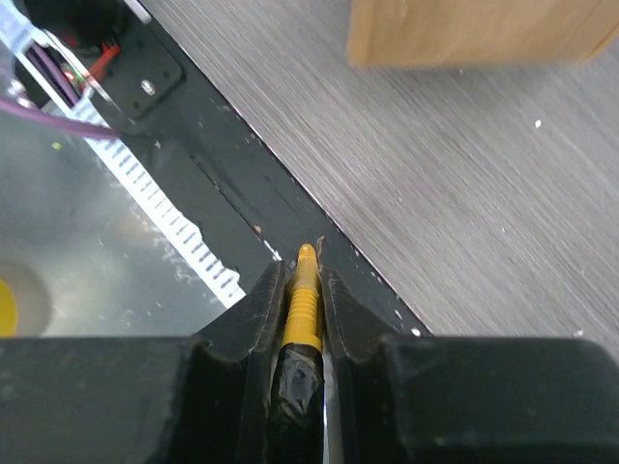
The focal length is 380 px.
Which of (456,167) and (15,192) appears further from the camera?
(15,192)

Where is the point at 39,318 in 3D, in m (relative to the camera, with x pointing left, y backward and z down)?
(0.274, -0.377, 0.088)

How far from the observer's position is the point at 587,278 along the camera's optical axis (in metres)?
0.324

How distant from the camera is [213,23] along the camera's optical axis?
35.5 cm

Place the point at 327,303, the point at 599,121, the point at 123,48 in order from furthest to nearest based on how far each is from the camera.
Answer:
the point at 123,48
the point at 599,121
the point at 327,303

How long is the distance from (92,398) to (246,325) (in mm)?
57

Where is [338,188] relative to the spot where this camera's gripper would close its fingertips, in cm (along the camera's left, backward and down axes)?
(-2.7, -19.6, -5.8)

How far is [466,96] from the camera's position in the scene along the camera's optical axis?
0.332 meters

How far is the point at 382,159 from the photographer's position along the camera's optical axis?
0.341 m

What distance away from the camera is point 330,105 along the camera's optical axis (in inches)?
13.58

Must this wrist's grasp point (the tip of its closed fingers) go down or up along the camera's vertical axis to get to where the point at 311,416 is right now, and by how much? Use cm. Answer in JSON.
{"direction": "down", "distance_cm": 2.1}

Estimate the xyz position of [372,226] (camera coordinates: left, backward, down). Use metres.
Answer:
(-0.056, -0.343, -0.004)

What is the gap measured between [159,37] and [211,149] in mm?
121

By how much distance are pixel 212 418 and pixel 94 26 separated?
0.388 meters

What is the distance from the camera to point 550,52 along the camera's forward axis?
27.0 centimetres

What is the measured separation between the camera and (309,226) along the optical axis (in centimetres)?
34.9

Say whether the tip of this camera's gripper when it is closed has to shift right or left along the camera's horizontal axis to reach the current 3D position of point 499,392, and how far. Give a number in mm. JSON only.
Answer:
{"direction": "right", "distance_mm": 18}

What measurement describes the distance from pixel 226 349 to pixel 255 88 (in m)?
0.323

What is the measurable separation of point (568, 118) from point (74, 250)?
0.473 m

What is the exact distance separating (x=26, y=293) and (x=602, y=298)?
541mm

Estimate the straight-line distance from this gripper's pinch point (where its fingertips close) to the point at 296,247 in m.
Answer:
0.201

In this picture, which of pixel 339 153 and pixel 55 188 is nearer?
pixel 339 153

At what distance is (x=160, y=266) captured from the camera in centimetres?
36.4

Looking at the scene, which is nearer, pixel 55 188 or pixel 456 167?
pixel 456 167

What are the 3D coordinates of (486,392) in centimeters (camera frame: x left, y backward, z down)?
(-1.5, -3.1, 1.3)

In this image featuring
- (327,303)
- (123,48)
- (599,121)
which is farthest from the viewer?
(123,48)

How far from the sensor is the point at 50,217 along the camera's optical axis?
0.374m
